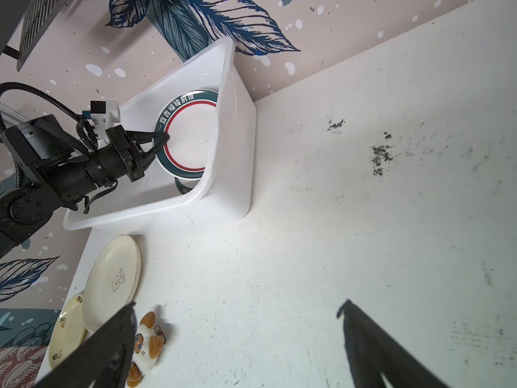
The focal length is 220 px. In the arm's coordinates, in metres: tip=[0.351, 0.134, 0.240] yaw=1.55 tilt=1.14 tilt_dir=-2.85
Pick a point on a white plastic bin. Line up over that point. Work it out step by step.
White plastic bin: pixel (145, 206)
Going straight down, the gripper lands at: (345, 330)
Offset right in the image: about -0.208 m
Offset up in the image: about 0.145 m
Image right, in the arm's axes = (cos(yaw), sin(yaw)) = (cos(1.55), sin(1.55)) = (0.021, 1.000)
Image up, in the arm's axes = (-sin(yaw), cos(yaw)) = (-1.000, 0.021)
Move = offset right * image right + offset up * image up = -0.208 * (0.021, 1.000) + 0.145 * (-1.000, 0.021) = (-0.149, -0.205) m
Goal = tip + move = (0.351, 0.134) + (-0.149, -0.205) = (0.202, -0.071) m
Length of the move = sqrt((-0.149)^2 + (-0.205)^2) = 0.253 m
Lined up to begin with (within 0.02 m)? 0.253 >= 0.02, so no
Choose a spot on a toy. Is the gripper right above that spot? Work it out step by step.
Toy: pixel (149, 337)
Going straight down, the gripper lands at: (345, 330)
Offset right in the image: about -0.308 m
Offset up in the image: about -0.004 m
Image right, in the arm's axes = (cos(yaw), sin(yaw)) = (cos(1.55), sin(1.55)) = (0.021, 1.000)
Image up, in the arm's axes = (-sin(yaw), cos(yaw)) = (-1.000, 0.021)
Move = offset right * image right + offset up * image up = -0.308 * (0.021, 1.000) + (-0.004) * (-1.000, 0.021) = (-0.002, -0.308) m
Goal = tip + move = (0.351, 0.134) + (-0.002, -0.308) = (0.349, -0.174) m
Length of the move = sqrt((-0.002)^2 + (-0.308)^2) = 0.308 m
Lined up (within 0.02 m)? 0.308 >= 0.02, so no
